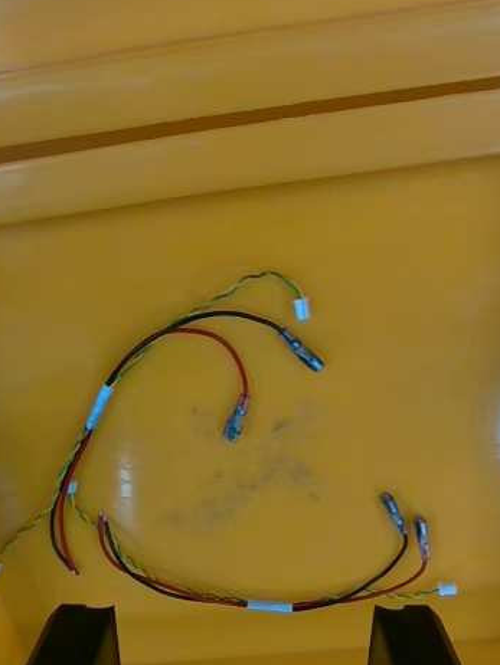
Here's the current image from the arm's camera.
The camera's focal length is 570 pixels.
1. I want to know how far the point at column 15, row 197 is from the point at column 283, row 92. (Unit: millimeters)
71mm
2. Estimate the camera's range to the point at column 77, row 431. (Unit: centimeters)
24.9cm
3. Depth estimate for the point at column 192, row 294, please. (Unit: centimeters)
22.1cm
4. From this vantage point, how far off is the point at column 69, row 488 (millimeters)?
263mm
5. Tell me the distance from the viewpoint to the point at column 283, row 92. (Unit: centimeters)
13.2cm
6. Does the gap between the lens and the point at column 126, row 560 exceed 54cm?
no
